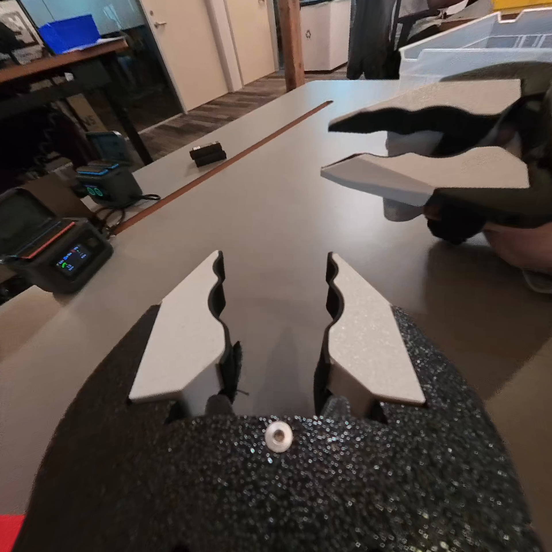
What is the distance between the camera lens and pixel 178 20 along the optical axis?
2.970 meters

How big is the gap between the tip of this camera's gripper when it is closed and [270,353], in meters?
0.078

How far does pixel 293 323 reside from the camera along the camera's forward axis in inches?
7.49

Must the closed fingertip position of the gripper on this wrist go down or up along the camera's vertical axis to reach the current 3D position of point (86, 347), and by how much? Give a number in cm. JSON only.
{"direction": "down", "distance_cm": 7.9}

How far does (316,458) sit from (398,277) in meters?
0.187

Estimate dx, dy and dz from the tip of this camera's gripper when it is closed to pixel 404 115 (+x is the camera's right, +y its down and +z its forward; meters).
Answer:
(0.077, -0.081, -0.013)

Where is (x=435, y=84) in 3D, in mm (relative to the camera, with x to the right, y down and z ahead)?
(95, -113, 137)

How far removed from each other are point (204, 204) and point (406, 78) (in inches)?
12.83

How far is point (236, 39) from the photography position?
3.547 m

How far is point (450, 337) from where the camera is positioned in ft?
0.534

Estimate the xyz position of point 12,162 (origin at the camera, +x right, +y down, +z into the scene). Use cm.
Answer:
(-128.0, -55.4, 112.5)

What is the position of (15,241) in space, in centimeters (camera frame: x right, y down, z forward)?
(-27.2, -3.6, 24.2)

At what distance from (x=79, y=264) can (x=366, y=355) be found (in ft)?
1.000

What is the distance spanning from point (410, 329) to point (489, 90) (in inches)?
5.91

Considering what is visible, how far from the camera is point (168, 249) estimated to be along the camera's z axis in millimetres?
279

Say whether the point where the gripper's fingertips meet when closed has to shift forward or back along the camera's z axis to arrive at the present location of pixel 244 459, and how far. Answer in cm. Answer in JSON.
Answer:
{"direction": "back", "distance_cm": 10.6}

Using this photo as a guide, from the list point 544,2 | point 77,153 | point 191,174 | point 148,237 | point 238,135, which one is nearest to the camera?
point 148,237

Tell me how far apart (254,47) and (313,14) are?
3.450 ft

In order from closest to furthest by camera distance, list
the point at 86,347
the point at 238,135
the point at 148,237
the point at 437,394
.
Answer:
the point at 437,394 < the point at 86,347 < the point at 148,237 < the point at 238,135

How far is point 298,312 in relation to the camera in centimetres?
19.5

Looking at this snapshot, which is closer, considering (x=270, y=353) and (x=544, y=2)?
(x=270, y=353)

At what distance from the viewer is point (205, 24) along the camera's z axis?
3.203 metres

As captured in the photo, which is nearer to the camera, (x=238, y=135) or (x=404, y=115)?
(x=404, y=115)

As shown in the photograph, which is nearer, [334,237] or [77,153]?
[334,237]

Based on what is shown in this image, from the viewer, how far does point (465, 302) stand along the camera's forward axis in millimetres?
177

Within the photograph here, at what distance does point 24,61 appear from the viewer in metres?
1.558

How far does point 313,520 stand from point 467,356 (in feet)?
0.544
